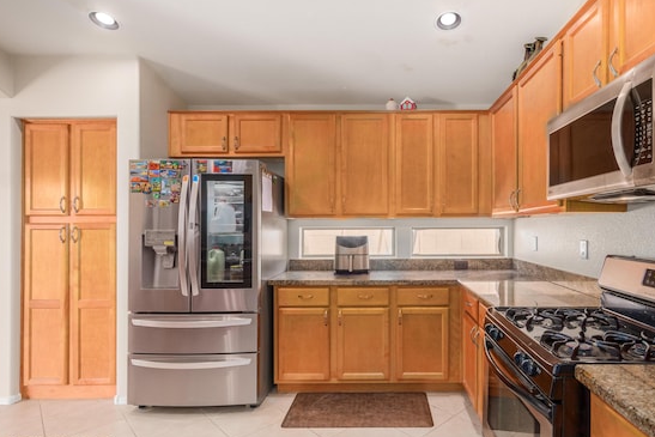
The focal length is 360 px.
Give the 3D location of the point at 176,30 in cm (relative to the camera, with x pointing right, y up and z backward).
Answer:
(-99, 125, -242)

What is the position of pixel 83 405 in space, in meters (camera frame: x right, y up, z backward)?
(-1.81, -1.39, -2.75)

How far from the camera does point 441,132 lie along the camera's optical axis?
10.0 ft

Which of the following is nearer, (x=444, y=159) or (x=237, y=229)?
(x=237, y=229)

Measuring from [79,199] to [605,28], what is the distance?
11.3 ft

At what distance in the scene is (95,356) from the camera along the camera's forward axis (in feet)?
9.30

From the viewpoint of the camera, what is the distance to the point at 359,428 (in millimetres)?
2325

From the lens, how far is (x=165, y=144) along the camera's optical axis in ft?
10.4

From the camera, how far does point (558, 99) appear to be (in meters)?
1.76

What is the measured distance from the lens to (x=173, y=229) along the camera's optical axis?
257 centimetres

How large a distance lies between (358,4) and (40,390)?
359cm

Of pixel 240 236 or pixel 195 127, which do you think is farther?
pixel 195 127

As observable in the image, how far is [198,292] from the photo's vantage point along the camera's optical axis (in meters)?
2.57

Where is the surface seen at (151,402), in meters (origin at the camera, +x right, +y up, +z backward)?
(-1.24, -1.30, -2.59)

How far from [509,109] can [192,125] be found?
258 cm

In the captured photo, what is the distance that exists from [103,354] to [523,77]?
360 cm

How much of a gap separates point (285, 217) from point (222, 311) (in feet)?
3.22

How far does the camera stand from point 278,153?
3.16 meters

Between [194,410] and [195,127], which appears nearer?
[194,410]

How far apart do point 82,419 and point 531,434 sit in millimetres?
2821

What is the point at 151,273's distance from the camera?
260 cm
